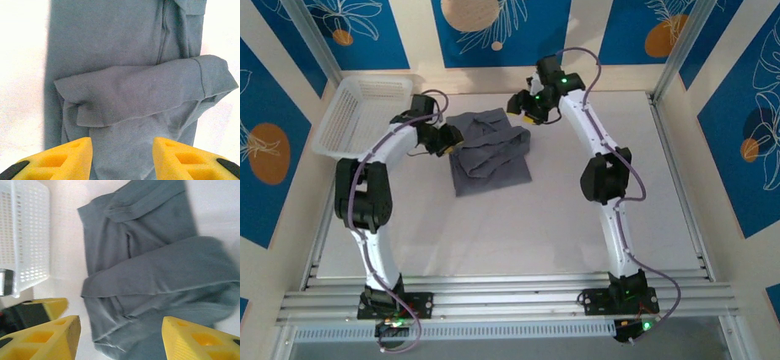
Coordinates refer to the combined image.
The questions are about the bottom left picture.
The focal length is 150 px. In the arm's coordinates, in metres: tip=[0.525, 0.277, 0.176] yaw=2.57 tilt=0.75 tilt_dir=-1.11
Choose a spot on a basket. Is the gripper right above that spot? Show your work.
Basket: at (22, 236)
Spot straight below the gripper: (186, 284)
Error right in the image ≈ -0.366 m
Error up in the image ≈ 0.086 m
Image right, in the arm's axes = (cos(yaw), sin(yaw)) = (cos(2.57), sin(2.57)) = (-0.841, 0.541)
Image up, in the arm's axes = (-sin(yaw), cos(yaw)) = (-0.541, -0.841)
Move = error right × image right + error up × image up = -0.366 × (-0.841, 0.541) + 0.086 × (-0.541, -0.841) = (0.261, -0.270) m
Goal = tip + move = (0.525, 0.277) + (0.261, -0.270) = (0.786, 0.007) m
Distance to move = √(0.261² + (-0.270)²) = 0.376 m
Lined up (within 0.02 m)? 0.376 ≥ 0.02, so no
